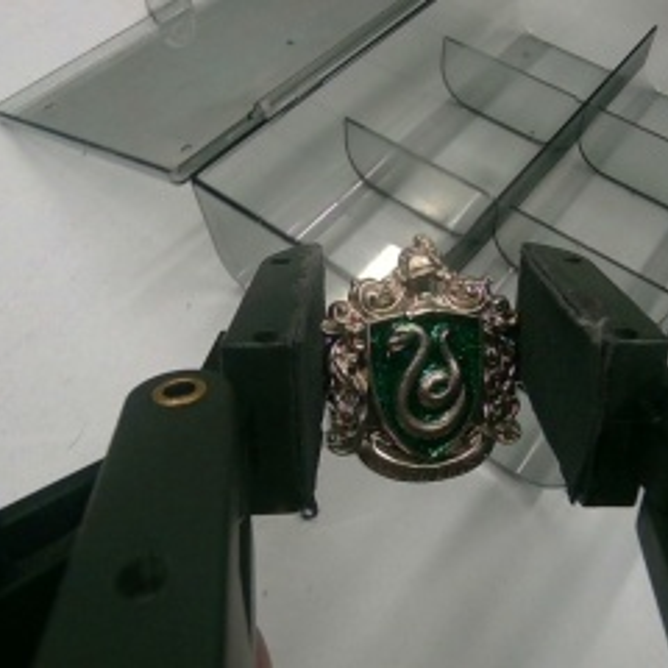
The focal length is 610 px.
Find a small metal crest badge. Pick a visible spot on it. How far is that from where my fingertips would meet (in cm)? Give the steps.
Where the fingertips would meet: pixel (416, 308), depth ≈ 10.8 cm
Small metal crest badge: pixel (421, 327), depth ≈ 9.1 cm
Forward = object depth − fingertip depth = 9.1 − 10.8 = -1.7 cm
Right of the fingertips ≈ 0.0 cm
Down from the fingertips ≈ 0.4 cm
Distance = √(forward² + right² + down²) = √((-1.7)² + 0.0² + 0.4²) = 1.7 cm
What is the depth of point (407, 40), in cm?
21.5
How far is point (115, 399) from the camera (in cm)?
17.2
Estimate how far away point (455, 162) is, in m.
0.227
